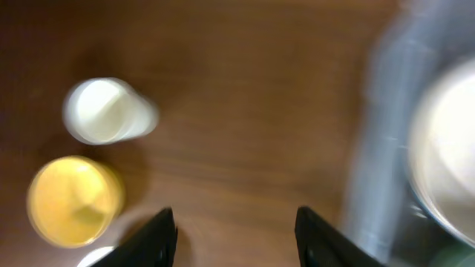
<question>Give me the range from the camera to the white cup at (109, 115). I need it in meters.</question>
<answer>Approximately 0.337 meters</answer>
<question>What's the grasp width for the white cup at (109, 115), in meters?</question>
<answer>Approximately 0.076 meters</answer>
